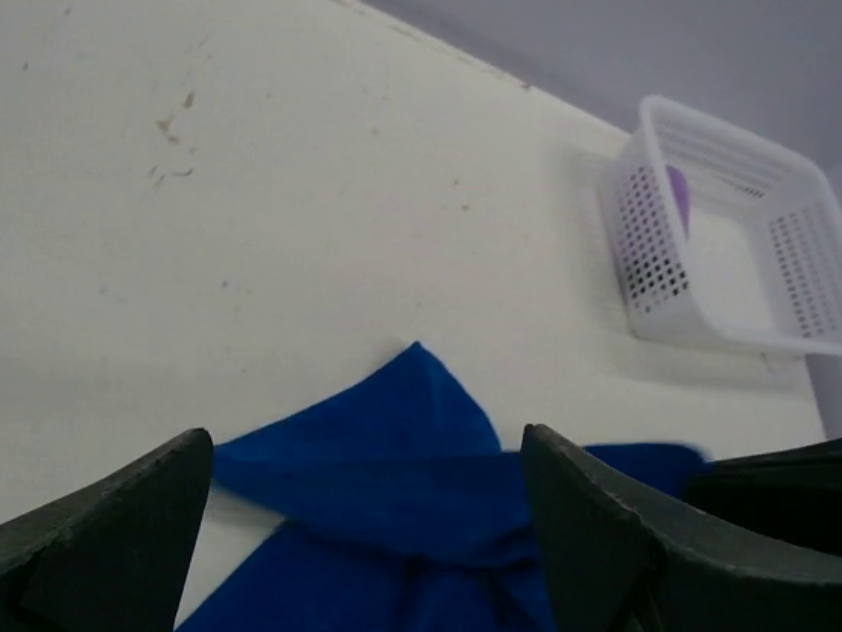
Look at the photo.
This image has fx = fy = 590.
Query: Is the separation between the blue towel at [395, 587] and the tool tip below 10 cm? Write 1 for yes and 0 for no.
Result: 0
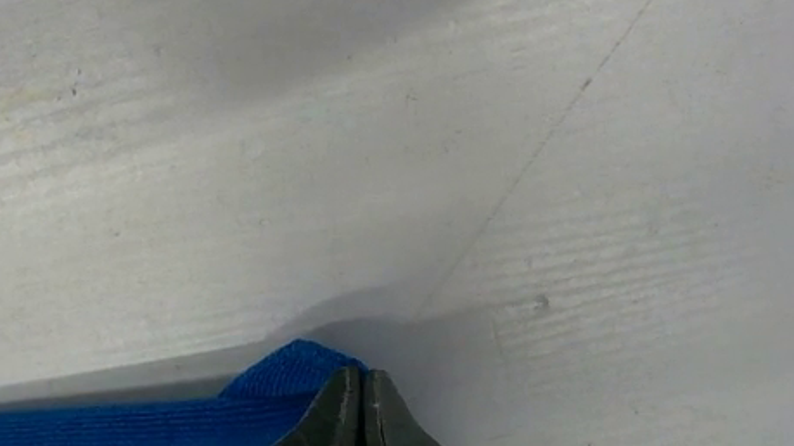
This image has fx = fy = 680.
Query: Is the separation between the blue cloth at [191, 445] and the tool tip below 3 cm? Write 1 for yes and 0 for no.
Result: 0
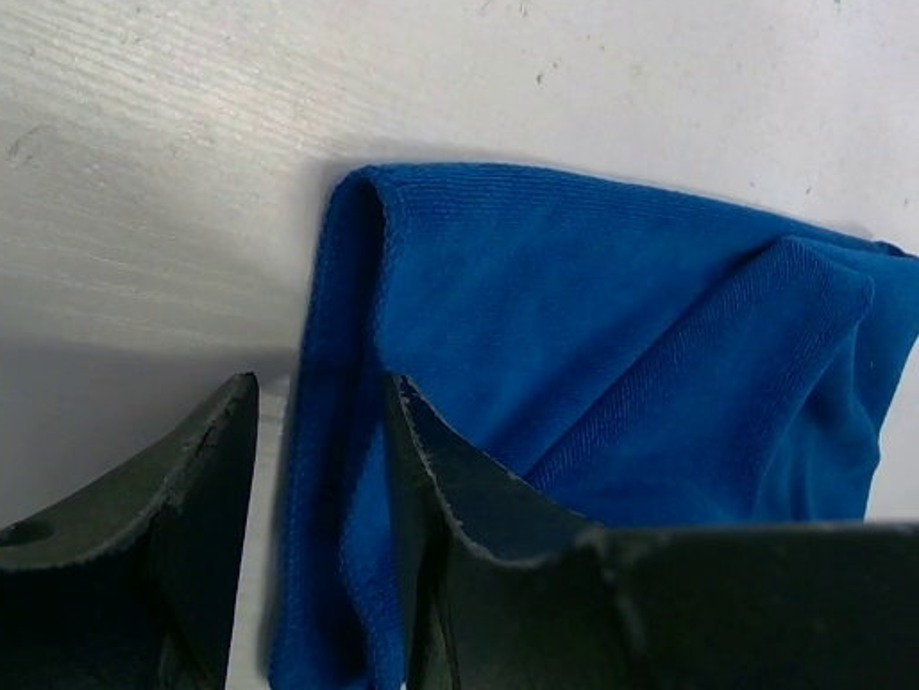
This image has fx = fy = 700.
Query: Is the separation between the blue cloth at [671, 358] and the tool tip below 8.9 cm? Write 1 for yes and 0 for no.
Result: 0
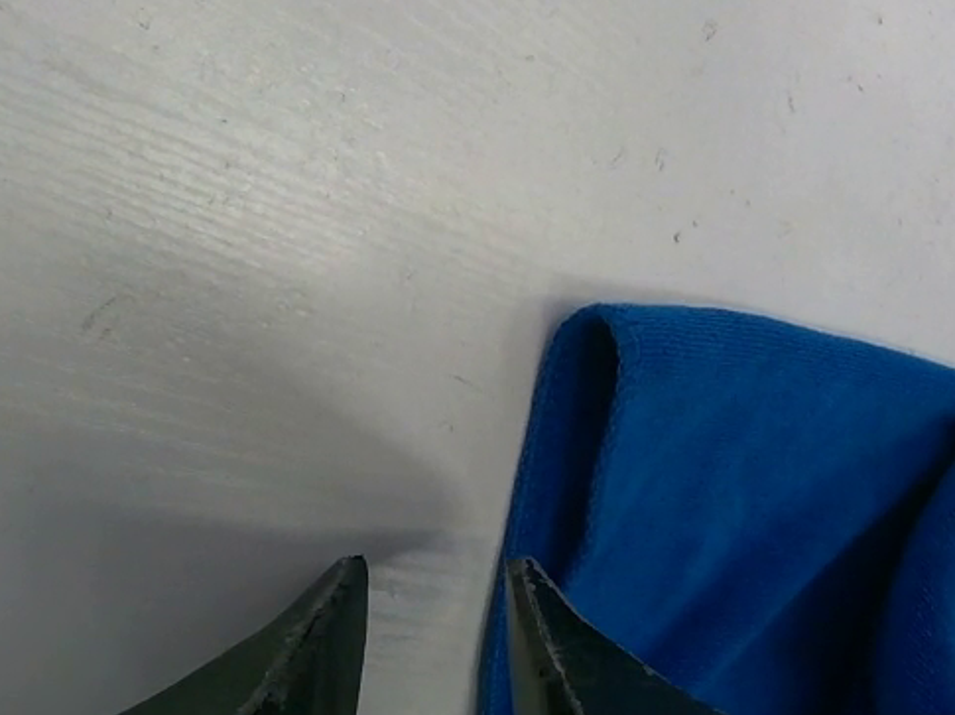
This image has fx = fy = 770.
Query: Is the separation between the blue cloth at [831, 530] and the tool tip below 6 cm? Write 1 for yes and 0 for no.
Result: 0
